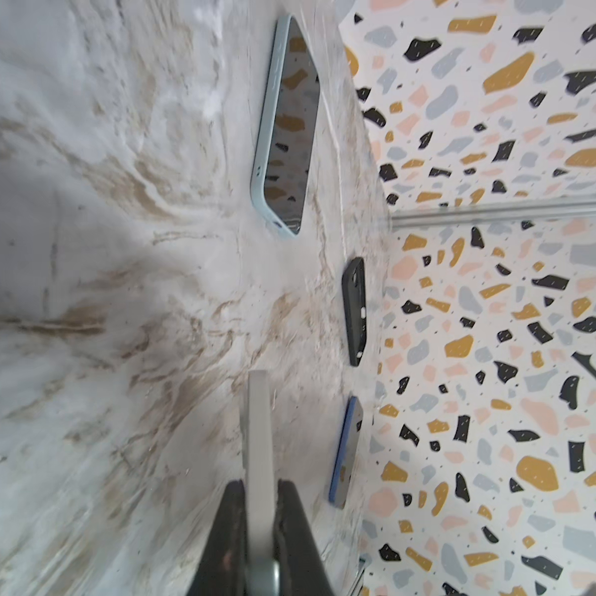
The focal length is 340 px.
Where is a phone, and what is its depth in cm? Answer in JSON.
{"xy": [293, 92], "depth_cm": 27.1}
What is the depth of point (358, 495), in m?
0.61
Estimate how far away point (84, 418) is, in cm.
13.9
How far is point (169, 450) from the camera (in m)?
0.18
